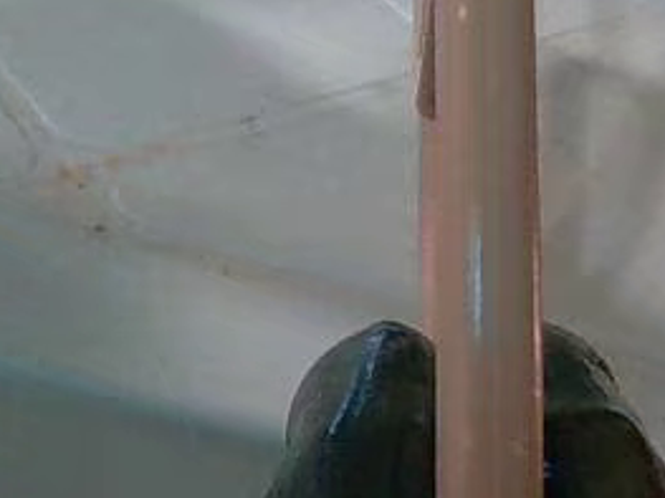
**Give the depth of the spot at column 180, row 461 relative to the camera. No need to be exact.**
12 centimetres.

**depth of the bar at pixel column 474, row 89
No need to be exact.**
7 centimetres.

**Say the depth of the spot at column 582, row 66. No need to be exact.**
26 centimetres.

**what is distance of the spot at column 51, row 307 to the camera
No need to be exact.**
13 centimetres.

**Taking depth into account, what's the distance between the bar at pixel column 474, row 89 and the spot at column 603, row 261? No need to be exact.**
12 centimetres.

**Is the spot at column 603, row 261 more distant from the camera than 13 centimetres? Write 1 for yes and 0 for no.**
1

